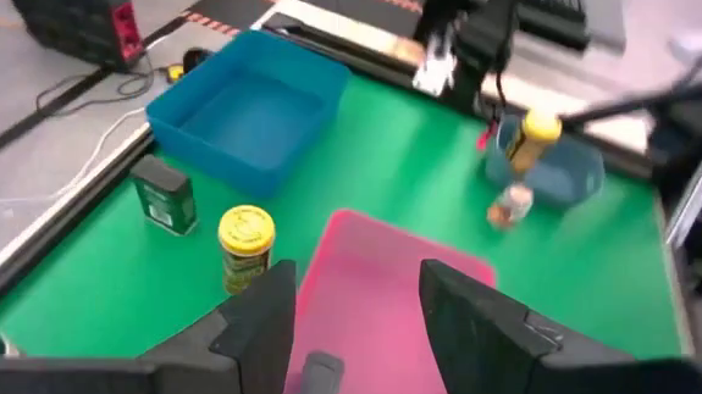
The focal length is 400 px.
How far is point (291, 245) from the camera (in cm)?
47.9
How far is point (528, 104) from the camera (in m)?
0.73
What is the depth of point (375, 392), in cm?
39.1
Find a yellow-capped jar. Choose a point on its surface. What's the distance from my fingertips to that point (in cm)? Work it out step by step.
Where the fingertips would meet: at (360, 275), depth: about 11.0 cm
Yellow-capped jar: at (248, 231), depth: about 35.4 cm
Ahead = object depth - fingertip depth = 35.4 - 11.0 = 24.4 cm
Right of the fingertips: about -7.7 cm
Down from the fingertips: about 0.3 cm
Distance = sqrt(ahead^2 + right^2 + down^2) = sqrt(24.4^2 + (-7.7)^2 + 0.3^2) = 25.6 cm
